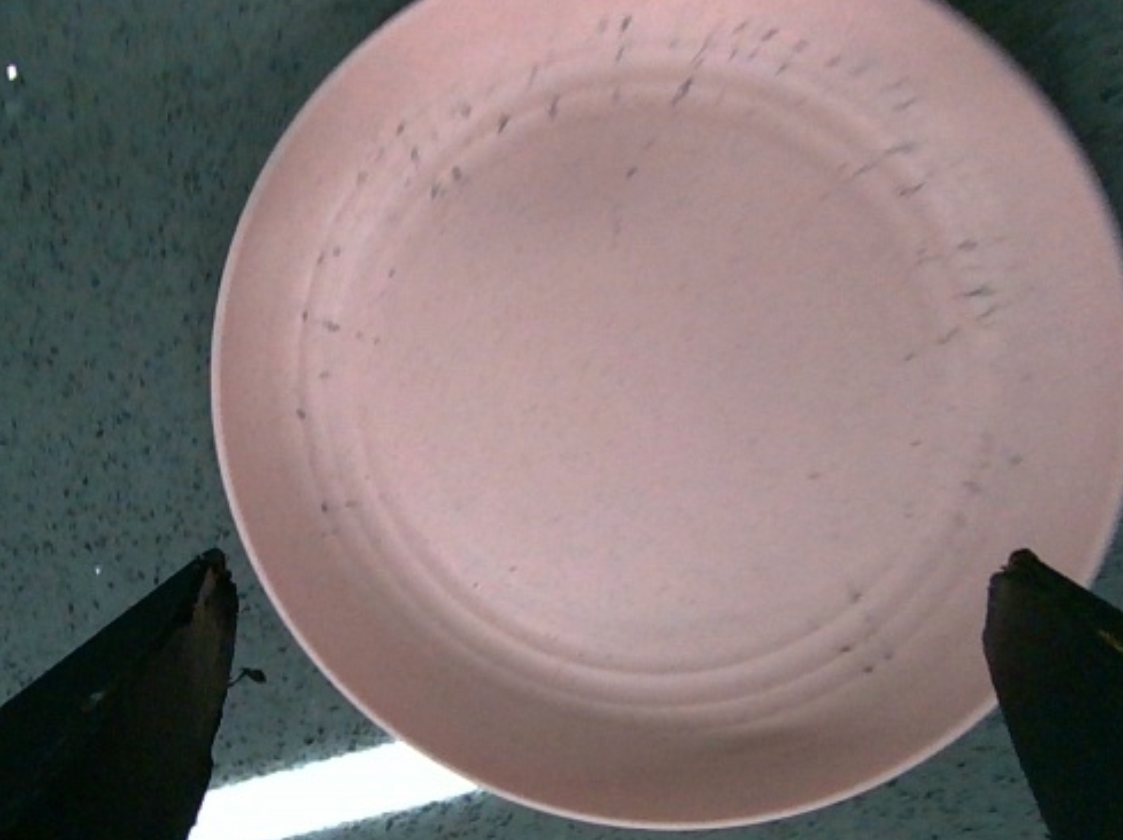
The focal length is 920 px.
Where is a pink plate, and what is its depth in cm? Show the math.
Location: (678, 315)
Endpoints: (396, 733), (951, 13)
Span in pixels = √((951 - 396)² + (733 - 13)²) = 909 px
Actual span ≈ 21.7 cm
Depth = focal length · actual span / span in pixels = 920 · 21.7 / 909 = 22.0 cm
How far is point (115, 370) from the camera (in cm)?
26.9
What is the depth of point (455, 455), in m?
0.254
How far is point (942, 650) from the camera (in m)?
0.229
